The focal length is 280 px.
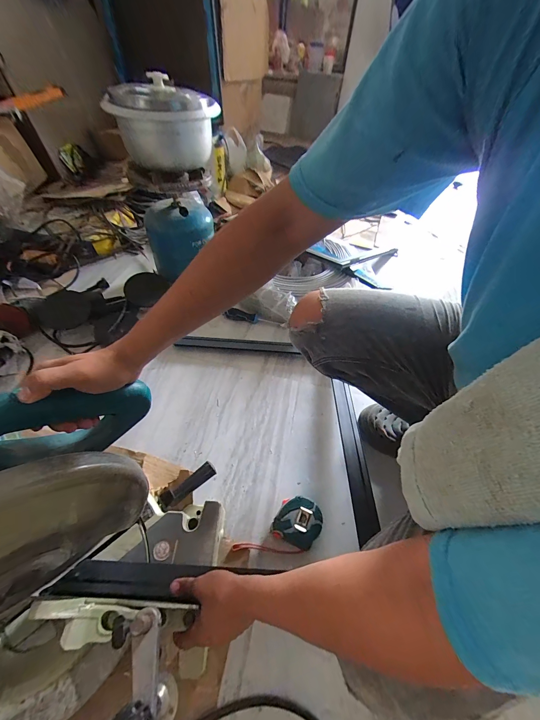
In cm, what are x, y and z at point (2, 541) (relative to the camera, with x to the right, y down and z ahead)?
(-24.1, 16.3, 25.5)

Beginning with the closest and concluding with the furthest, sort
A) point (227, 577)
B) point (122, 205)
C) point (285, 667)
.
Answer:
point (227, 577), point (285, 667), point (122, 205)

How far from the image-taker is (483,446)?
16.9 centimetres

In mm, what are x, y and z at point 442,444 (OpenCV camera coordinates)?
(120, 58, 197)

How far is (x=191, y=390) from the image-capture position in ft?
2.344

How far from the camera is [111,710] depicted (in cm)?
37.6

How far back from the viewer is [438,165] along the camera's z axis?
0.761ft

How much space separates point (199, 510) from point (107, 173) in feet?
4.222

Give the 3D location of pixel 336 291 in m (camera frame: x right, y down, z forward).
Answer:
(0.113, -0.116, 0.481)

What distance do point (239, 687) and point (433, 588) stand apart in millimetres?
410

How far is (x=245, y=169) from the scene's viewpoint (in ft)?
4.924

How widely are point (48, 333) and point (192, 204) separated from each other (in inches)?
21.01

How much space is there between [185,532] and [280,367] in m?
0.443

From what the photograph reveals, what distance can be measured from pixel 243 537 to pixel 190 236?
0.782m

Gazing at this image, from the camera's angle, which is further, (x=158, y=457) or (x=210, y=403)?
(x=210, y=403)

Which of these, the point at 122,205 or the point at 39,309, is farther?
the point at 122,205

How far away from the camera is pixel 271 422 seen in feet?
2.211

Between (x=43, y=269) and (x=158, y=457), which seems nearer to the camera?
(x=158, y=457)

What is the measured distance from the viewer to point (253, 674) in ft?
1.354

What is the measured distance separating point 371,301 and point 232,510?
1.510 ft

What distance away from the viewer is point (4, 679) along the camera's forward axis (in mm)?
339

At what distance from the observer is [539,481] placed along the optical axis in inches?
5.44

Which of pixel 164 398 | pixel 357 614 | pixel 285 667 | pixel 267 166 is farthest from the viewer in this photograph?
pixel 267 166
